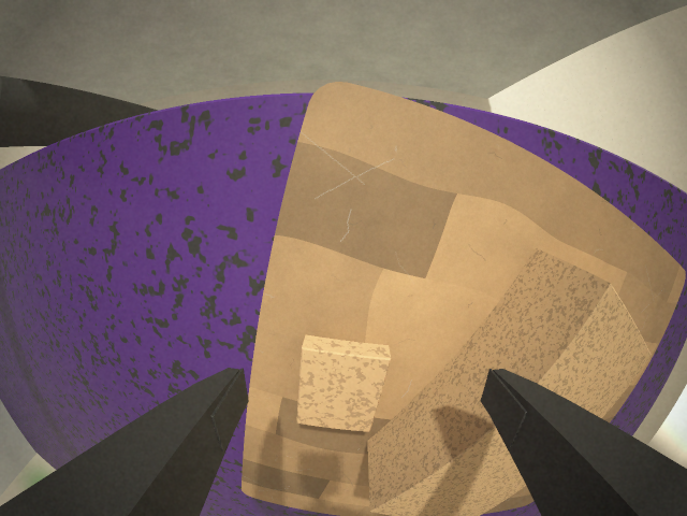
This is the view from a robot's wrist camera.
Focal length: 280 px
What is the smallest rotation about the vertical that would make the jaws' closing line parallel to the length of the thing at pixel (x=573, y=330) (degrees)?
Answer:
59 degrees
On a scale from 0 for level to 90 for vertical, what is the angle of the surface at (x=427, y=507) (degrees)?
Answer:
0 degrees
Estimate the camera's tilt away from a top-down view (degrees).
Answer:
15 degrees
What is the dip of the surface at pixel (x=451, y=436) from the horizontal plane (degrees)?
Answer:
90 degrees
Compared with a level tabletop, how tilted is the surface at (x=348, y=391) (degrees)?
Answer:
0 degrees
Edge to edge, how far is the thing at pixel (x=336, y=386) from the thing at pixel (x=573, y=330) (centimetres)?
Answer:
1.5 cm
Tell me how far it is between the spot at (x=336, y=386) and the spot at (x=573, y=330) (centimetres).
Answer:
12.8 cm
